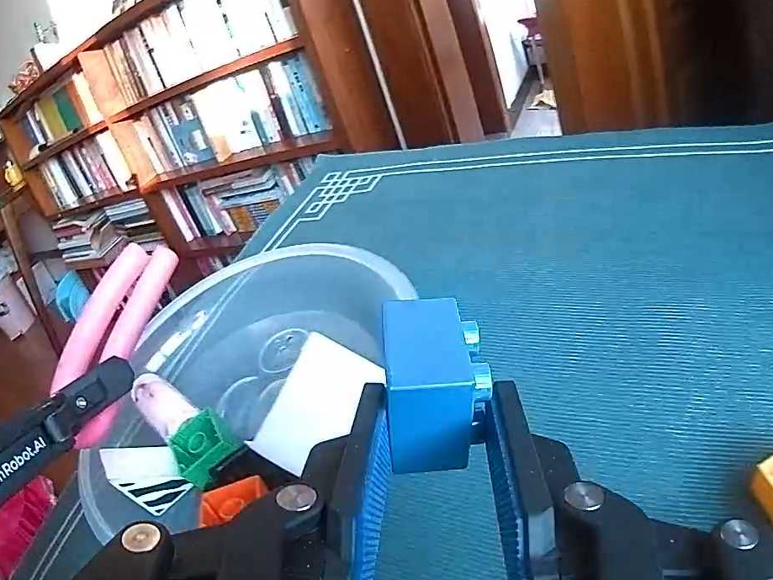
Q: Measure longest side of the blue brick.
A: 42 mm.
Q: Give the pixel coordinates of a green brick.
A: (203, 446)
